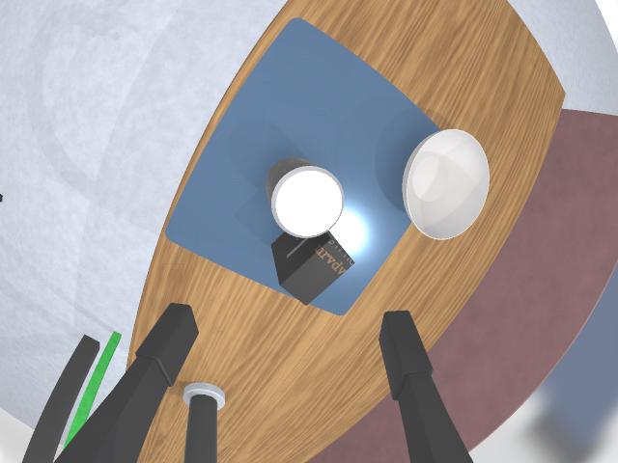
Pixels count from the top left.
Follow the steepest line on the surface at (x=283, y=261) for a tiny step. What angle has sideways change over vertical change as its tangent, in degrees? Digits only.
0
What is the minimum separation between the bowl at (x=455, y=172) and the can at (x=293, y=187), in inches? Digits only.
4
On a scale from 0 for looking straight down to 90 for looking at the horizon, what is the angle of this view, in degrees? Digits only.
24
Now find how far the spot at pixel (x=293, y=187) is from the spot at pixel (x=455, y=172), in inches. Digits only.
12
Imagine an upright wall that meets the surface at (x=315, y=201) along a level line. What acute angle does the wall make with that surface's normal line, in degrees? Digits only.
0
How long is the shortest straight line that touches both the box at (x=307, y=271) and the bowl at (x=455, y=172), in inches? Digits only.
4
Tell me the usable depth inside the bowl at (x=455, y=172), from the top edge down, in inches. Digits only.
2
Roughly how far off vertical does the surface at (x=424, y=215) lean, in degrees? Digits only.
50
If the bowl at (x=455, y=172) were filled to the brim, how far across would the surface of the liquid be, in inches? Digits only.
6
